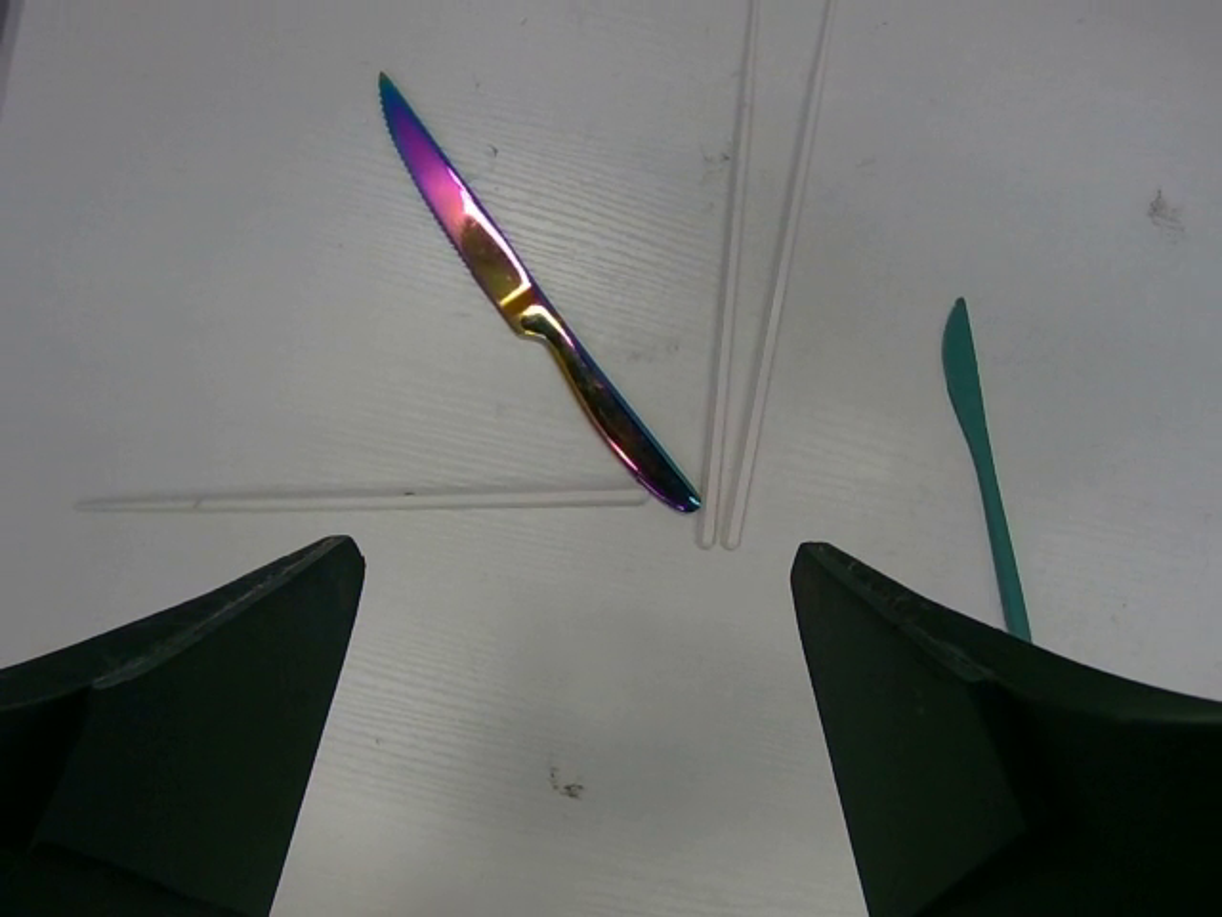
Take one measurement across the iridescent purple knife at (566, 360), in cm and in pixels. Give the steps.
Real size ≈ 20.1 cm
Endpoints: (382, 110), (678, 511)
Size in pixels = sqrt((678 - 382)^2 + (511 - 110)^2) = 498 px
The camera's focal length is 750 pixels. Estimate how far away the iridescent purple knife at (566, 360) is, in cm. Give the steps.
Distance from the camera = focal length * real size / size in pixels = 750 * 20.1 / 498 = 30.3 cm
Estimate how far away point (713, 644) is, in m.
0.314
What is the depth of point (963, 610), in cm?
31.8
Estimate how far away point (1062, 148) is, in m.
0.312
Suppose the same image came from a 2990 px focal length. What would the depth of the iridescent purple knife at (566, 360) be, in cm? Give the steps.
Distance from the camera = focal length * real size / size in pixels = 2990 * 20.1 / 498 = 120.7 cm
